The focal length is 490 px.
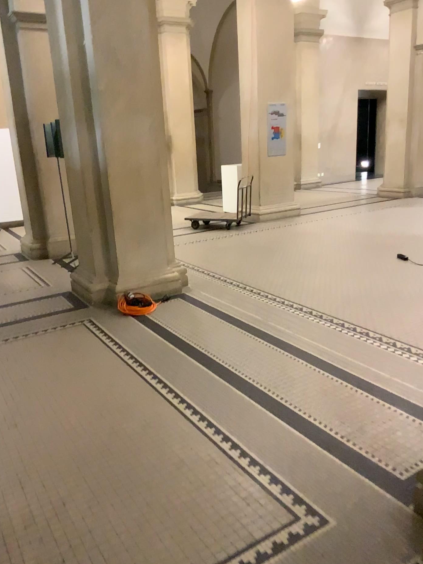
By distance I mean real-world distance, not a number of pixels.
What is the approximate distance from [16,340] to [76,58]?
8.36ft

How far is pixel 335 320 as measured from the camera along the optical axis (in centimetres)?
414

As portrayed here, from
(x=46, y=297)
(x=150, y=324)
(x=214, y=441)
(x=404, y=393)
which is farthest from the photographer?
(x=46, y=297)

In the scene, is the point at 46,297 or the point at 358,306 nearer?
the point at 358,306

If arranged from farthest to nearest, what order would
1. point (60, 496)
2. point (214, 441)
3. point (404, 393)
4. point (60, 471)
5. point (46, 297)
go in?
point (46, 297), point (404, 393), point (214, 441), point (60, 471), point (60, 496)

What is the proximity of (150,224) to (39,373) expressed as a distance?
6.56 ft

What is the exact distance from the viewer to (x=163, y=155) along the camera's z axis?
191 inches

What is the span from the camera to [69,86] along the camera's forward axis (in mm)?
4401

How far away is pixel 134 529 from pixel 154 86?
12.8 feet

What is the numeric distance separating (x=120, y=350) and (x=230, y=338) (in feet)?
2.86

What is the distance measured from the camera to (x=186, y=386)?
10.4ft

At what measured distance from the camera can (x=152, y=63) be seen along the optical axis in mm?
4549

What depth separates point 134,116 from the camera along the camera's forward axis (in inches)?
180

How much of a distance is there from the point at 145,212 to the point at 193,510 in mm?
3274

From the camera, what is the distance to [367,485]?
218 cm

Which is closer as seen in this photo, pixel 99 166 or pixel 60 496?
pixel 60 496

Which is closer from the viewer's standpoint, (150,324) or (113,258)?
(150,324)

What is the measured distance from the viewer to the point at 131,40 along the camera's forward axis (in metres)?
4.39

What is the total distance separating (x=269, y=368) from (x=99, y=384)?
1.15 meters

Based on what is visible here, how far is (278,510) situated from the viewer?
2.07 metres

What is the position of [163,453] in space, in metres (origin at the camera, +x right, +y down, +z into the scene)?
(-0.24, 0.87, 2.50)

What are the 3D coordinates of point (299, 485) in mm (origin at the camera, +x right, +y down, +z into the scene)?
(393, 912, 2206)

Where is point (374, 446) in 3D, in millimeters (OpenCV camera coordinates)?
(811, 816, 2437)
